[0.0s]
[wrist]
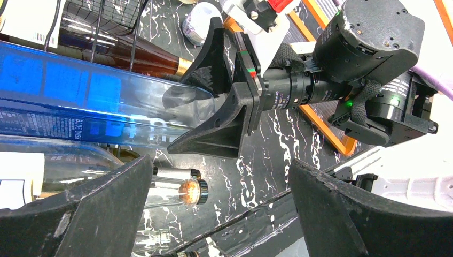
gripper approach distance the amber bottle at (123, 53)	21 centimetres
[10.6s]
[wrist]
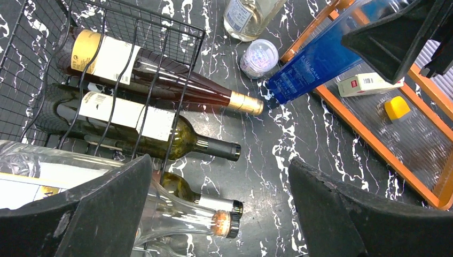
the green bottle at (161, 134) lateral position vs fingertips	left by 8 centimetres
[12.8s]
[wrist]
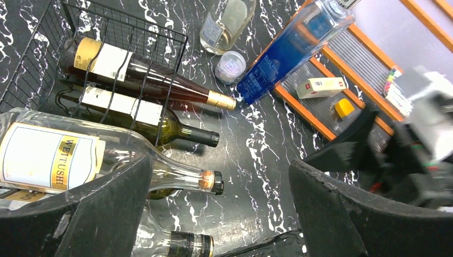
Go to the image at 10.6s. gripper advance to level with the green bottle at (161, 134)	12 centimetres
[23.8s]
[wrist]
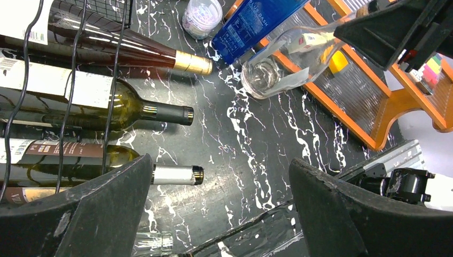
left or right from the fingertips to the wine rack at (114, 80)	left
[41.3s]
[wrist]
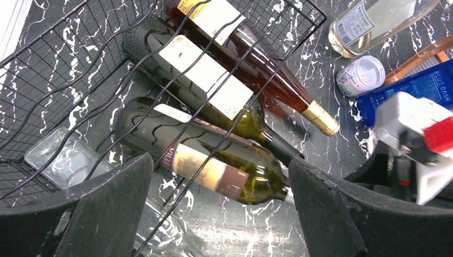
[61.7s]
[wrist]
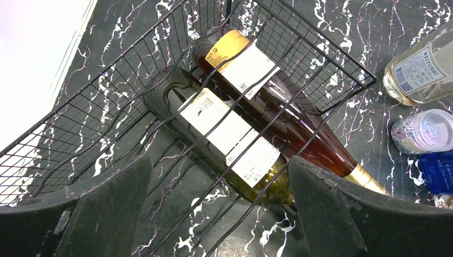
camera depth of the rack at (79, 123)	34 centimetres
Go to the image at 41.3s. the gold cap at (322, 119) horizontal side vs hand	right
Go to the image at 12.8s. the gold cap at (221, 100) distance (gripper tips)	34 centimetres
